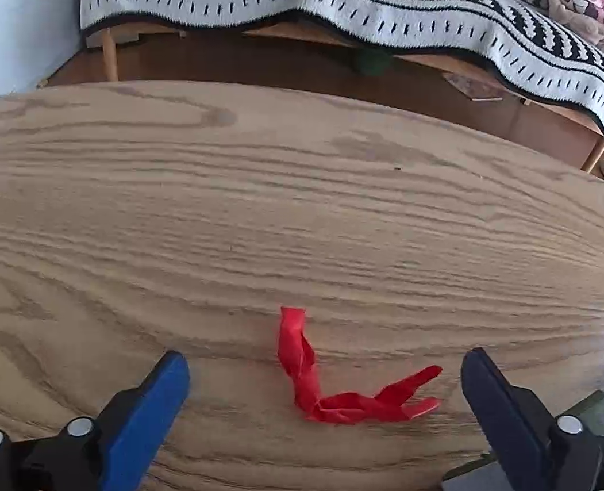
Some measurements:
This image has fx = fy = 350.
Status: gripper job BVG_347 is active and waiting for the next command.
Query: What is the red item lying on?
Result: A wooden table
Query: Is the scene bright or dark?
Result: Fairly bright
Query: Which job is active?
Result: BVG_347
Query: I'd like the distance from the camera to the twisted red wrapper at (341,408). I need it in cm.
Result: The range from the camera to the twisted red wrapper at (341,408) is 11.1cm.
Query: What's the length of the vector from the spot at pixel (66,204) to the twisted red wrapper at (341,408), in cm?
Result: Measured point to point, the spot at pixel (66,204) and the twisted red wrapper at (341,408) are 16.6cm apart.
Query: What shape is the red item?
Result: It is bent roughly into an L shape.
